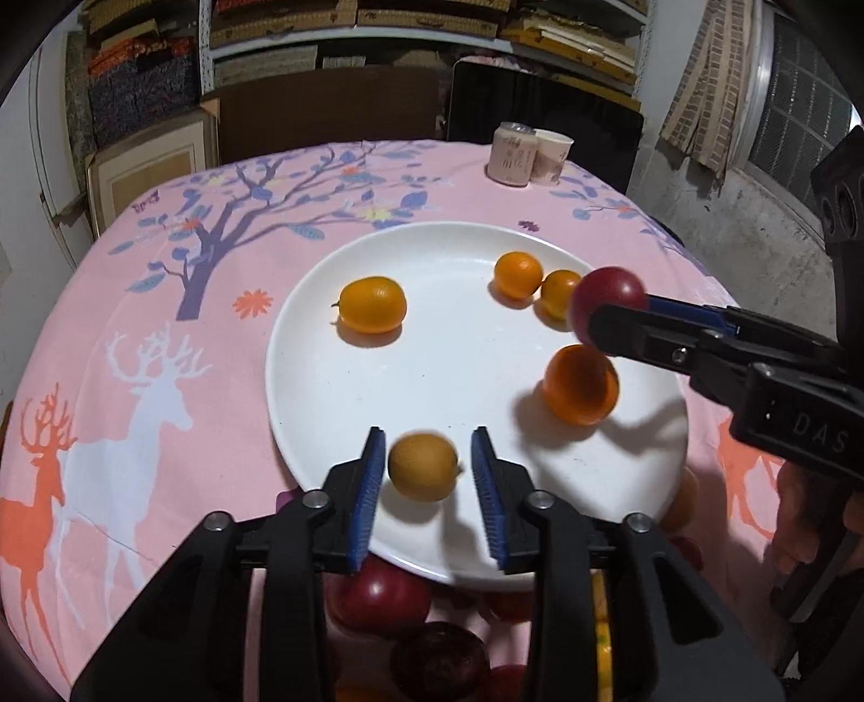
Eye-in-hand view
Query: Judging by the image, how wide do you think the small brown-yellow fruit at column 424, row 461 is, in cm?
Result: 2.4 centimeters.
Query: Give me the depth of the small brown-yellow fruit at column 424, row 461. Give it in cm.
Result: 10.5 centimeters.
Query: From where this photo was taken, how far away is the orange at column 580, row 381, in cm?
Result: 15.6 centimeters.
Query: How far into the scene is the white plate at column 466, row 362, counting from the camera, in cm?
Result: 20.3 centimeters.
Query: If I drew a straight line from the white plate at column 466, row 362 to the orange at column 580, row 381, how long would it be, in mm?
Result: 72 millimeters.
